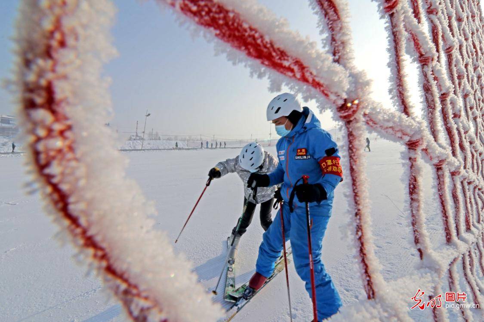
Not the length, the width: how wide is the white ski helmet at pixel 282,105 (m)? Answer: 0.18 m
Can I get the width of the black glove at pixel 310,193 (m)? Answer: 0.12 m
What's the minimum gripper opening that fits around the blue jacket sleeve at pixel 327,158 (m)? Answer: 0.17 m
